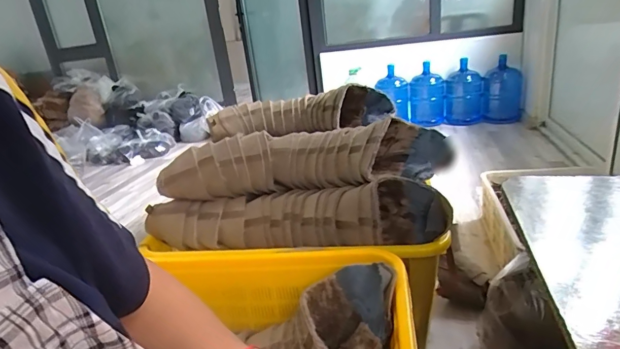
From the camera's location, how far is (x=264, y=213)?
3.396 ft

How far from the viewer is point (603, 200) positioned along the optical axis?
719 millimetres

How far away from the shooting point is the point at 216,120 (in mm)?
1581

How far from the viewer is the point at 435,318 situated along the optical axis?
1223 mm

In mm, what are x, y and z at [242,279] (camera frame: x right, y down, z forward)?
(-155, 241, 914)

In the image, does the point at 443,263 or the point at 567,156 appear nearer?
the point at 443,263

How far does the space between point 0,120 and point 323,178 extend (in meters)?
0.887

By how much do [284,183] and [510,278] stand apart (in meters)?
0.612

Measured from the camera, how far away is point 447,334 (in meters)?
1.135

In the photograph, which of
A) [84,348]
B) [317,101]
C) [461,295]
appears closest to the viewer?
[84,348]

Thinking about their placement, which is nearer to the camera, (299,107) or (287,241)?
(287,241)

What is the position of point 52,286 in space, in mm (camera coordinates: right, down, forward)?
(-107, 47, 165)

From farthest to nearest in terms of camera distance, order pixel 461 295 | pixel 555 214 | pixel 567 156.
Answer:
pixel 567 156, pixel 461 295, pixel 555 214

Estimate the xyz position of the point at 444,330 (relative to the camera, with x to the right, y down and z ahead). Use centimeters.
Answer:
(38.9, 45.0, 115.1)

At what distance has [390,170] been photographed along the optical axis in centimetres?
95.8

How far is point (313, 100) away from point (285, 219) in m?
0.741

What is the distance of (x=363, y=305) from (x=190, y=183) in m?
0.545

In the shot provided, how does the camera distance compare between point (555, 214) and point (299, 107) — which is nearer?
point (555, 214)

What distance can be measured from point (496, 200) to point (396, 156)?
2.366 ft

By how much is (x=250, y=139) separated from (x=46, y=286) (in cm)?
95.3

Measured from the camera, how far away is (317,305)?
0.791 metres

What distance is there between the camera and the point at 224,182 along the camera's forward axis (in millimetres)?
1042

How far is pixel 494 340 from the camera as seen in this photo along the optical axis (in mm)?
949
